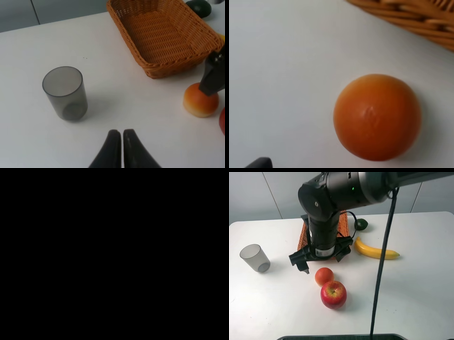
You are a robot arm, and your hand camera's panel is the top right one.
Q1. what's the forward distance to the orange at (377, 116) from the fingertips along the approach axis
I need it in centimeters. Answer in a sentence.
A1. The remaining forward travel before the fingers are even with the orange at (377, 116) is 5.5 centimetres.

